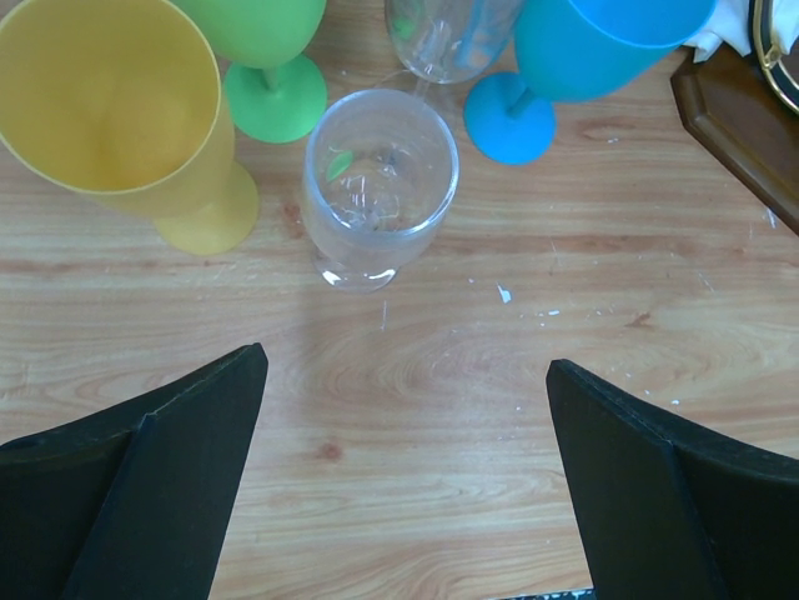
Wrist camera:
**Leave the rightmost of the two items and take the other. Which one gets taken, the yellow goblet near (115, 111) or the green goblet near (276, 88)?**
the yellow goblet

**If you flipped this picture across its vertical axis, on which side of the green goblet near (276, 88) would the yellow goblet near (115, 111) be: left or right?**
right

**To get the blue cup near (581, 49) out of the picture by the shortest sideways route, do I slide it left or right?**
right

